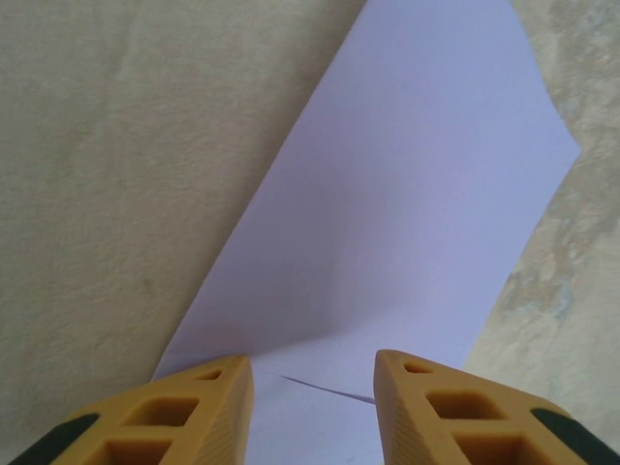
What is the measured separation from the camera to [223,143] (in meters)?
0.080

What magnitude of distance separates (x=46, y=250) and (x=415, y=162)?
0.287ft

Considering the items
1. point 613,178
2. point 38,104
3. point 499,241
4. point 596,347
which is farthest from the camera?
point 596,347

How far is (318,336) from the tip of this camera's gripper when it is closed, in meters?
0.010

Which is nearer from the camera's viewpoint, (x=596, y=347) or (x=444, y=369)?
(x=444, y=369)

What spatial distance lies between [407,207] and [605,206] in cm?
9.9

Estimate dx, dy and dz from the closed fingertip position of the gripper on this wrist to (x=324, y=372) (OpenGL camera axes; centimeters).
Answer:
(0.4, -0.6, -1.2)

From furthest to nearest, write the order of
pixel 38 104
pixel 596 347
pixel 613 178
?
pixel 596 347, pixel 613 178, pixel 38 104

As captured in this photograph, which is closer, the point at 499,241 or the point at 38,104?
the point at 38,104

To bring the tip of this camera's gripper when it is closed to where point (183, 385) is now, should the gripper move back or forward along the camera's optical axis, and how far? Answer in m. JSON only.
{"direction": "back", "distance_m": 0.019}

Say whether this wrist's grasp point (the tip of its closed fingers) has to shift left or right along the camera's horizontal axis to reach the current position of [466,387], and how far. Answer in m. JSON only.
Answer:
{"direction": "right", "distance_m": 0.030}

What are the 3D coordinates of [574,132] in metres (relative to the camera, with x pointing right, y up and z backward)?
(0.092, 0.034, -0.128)

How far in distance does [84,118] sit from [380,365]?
0.259 ft

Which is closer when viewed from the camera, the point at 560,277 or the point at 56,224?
the point at 56,224

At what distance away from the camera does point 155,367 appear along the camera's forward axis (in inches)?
3.34

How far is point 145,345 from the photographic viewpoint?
0.271 ft

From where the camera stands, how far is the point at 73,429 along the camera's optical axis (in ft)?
0.198

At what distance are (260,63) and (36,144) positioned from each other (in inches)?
1.77

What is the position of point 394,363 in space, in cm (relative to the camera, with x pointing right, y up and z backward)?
(1.9, -2.9, -8.1)

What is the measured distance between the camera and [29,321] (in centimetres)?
7.2

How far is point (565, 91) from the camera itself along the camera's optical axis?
12.1 cm

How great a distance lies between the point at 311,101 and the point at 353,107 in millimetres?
11

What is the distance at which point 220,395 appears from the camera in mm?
70

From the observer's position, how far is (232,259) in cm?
8.6

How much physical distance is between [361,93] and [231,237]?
4.6 centimetres

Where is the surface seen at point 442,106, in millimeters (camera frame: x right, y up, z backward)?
(37, 34, -102)

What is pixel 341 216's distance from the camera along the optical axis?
0.096 metres
